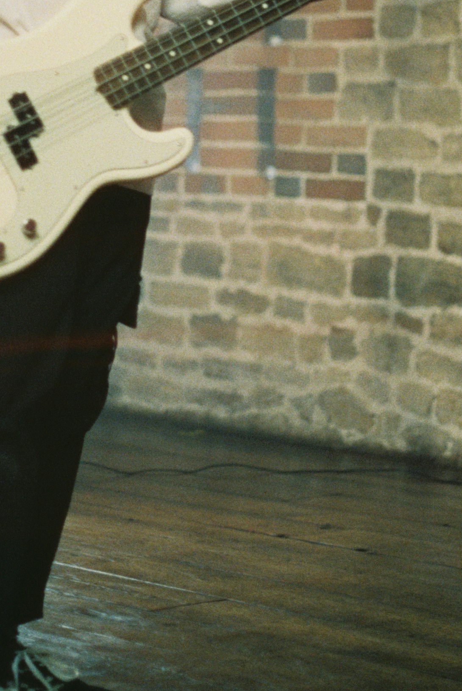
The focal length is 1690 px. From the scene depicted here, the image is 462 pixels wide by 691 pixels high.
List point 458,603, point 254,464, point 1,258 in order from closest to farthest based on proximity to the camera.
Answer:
point 1,258 → point 458,603 → point 254,464

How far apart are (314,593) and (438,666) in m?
0.52

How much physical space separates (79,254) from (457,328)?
3.02m

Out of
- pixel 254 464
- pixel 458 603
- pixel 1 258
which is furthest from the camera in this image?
pixel 254 464

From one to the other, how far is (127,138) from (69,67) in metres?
0.12

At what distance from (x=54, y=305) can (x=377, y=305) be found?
125 inches

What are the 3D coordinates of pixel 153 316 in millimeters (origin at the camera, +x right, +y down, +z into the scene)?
(-266, -98, 5802)

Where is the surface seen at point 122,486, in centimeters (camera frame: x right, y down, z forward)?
(-28, 36, 441)

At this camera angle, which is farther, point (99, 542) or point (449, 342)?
point (449, 342)

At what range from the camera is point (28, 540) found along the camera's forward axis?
2.22 m

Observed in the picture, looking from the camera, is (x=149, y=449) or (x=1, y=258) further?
(x=149, y=449)

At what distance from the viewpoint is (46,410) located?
218 centimetres

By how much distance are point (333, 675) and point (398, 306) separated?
2577 millimetres

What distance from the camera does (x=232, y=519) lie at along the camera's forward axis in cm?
402

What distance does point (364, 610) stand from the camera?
10.4 feet

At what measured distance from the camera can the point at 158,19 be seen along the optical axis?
2.43m

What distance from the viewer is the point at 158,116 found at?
7.34ft

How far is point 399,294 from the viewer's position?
519 centimetres

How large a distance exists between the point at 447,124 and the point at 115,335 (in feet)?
9.65

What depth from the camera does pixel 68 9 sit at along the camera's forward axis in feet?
6.91

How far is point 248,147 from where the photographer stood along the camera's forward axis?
553cm

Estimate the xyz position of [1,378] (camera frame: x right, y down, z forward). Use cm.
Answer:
(-29, 4, 212)
